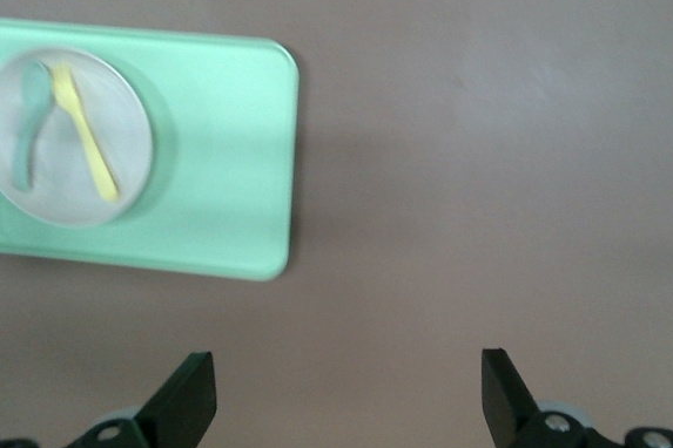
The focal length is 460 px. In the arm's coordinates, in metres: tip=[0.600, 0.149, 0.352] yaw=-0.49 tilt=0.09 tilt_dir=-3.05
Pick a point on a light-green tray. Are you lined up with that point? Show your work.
Light-green tray: at (209, 214)
Where the gripper would land: (390, 193)
Gap right in the image ~ -0.207 m
Gap up in the image ~ -0.024 m
Image right, in the arm's axes = (cos(yaw), sin(yaw)) = (cos(-0.49), sin(-0.49)) = (0.882, -0.471)
Image up, in the arm's axes = (-sin(yaw), cos(yaw)) = (0.471, 0.882)
Move = gap right * image right + gap up * image up = -0.207 * (0.882, -0.471) + (-0.024) * (0.471, 0.882) = (-0.194, 0.076) m
Target = tip + move = (0.600, 0.149) + (-0.194, 0.076) = (0.406, 0.225) m
Distance to move = sqrt((-0.194)**2 + 0.076**2) = 0.208 m
Lined up (within 0.02 m)? 0.208 >= 0.02, so no
